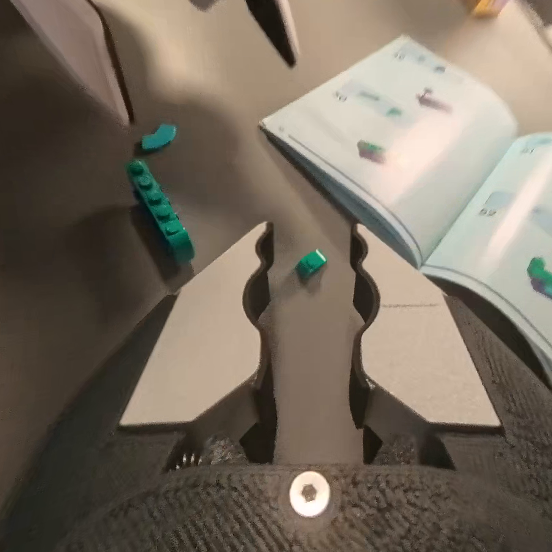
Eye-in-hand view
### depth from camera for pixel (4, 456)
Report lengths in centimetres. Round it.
13

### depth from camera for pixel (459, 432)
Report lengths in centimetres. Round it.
6

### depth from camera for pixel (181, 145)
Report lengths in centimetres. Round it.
18

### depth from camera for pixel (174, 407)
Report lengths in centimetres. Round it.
7

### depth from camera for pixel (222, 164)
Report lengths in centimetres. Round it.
18

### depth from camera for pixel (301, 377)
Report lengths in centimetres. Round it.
16

